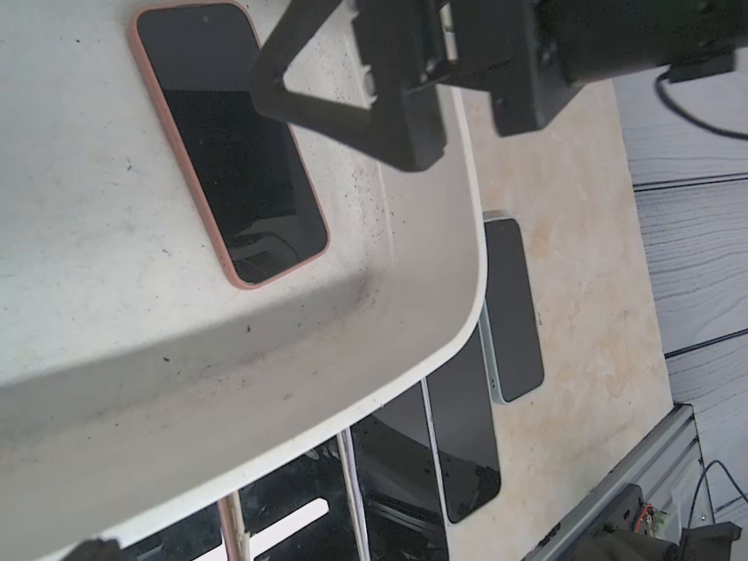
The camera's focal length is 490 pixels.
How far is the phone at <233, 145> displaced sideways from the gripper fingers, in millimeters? Left 55 mm.
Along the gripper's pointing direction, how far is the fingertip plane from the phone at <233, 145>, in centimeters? 21.4 cm.
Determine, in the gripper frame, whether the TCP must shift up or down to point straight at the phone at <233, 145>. Up.
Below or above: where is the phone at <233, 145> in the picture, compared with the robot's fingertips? Above.
